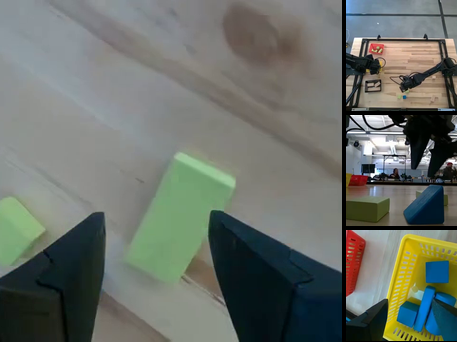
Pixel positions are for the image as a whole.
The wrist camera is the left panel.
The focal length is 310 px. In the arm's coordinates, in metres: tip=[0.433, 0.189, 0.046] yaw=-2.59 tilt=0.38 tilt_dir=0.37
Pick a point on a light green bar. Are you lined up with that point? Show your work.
Light green bar: pixel (179, 218)
Where the gripper would land: (186, 186)
Error right in the image ~ -0.002 m
Error up in the image ~ -0.017 m
Image right, in the arm's axes = (cos(yaw), sin(yaw)) = (cos(-2.59), sin(-2.59)) = (-0.852, -0.524)
Image up, in the arm's axes = (-sin(yaw), cos(yaw)) = (0.524, -0.852)
Move = error right * image right + error up * image up = -0.002 * (-0.852, -0.524) + (-0.017) * (0.524, -0.852) = (-0.007, 0.016) m
Target = tip + move = (0.433, 0.189) + (-0.007, 0.016) = (0.426, 0.205) m
Length of the move = sqrt((-0.007)**2 + 0.016**2) = 0.017 m
Lined up (within 0.02 m)? 0.017 < 0.02, so yes
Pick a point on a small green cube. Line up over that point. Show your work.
Small green cube: pixel (9, 229)
Where the gripper would land: (186, 186)
Error right in the image ~ -0.103 m
Error up in the image ~ -0.038 m
Image right, in the arm's axes = (cos(yaw), sin(yaw)) = (cos(-2.59), sin(-2.59)) = (-0.852, -0.524)
Image up, in the arm's axes = (-sin(yaw), cos(yaw)) = (0.524, -0.852)
Move = error right * image right + error up * image up = -0.103 * (-0.852, -0.524) + (-0.038) * (0.524, -0.852) = (0.068, 0.086) m
Target = tip + move = (0.433, 0.189) + (0.068, 0.086) = (0.501, 0.275) m
Length of the move = sqrt(0.068**2 + 0.086**2) = 0.110 m
Lined up before the move (within 0.02 m)? 0.110 >= 0.02, so no
